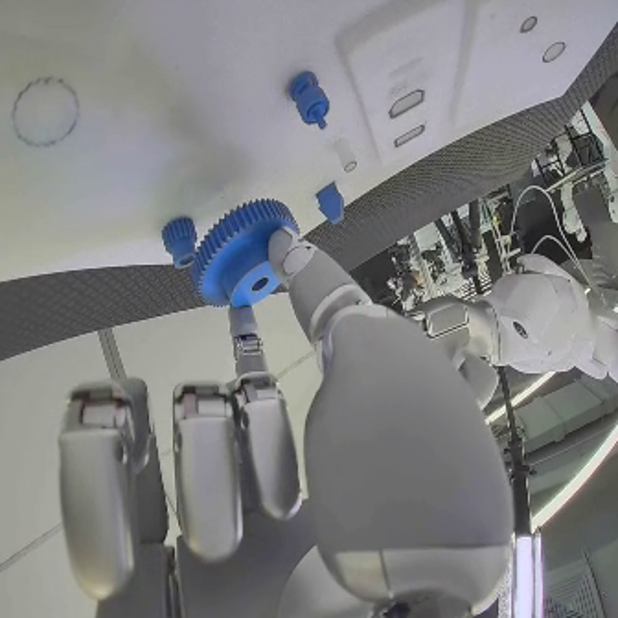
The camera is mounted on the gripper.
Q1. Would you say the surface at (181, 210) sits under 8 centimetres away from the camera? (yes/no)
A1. no

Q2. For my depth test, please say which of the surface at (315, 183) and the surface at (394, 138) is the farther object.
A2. the surface at (315, 183)

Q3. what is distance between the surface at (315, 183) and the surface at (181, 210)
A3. about 10.7 centimetres

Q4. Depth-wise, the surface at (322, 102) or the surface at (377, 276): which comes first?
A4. the surface at (322, 102)

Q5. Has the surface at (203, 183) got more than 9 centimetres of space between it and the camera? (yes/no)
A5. yes

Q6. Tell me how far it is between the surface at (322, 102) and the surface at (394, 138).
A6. about 9.3 centimetres

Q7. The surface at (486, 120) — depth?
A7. about 18.2 centimetres

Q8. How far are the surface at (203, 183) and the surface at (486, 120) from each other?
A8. about 25.0 centimetres

